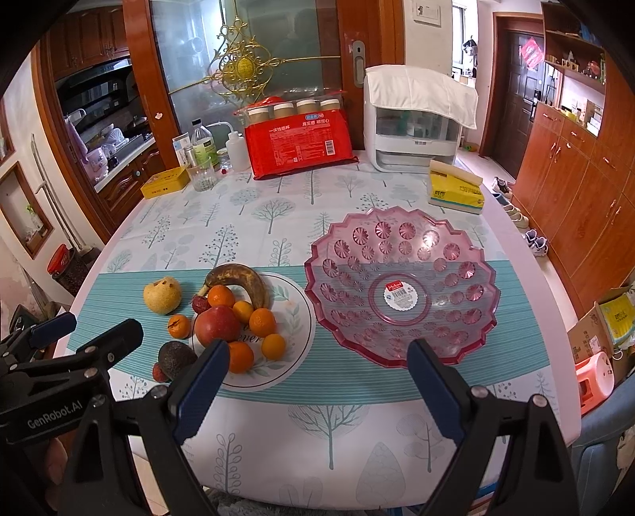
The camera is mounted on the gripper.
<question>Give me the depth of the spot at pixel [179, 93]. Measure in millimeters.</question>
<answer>Somewhere near 569 millimeters.</answer>
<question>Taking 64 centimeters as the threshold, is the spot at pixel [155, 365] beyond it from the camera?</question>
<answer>no</answer>
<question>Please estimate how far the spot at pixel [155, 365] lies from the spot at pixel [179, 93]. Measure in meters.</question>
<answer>Looks like 0.858 meters.</answer>
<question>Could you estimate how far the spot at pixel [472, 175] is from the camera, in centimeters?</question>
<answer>The spot at pixel [472, 175] sits about 44.5 centimeters away.</answer>
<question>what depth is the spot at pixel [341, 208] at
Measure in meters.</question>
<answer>About 0.516 meters.</answer>
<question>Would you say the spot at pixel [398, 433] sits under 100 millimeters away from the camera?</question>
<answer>no</answer>
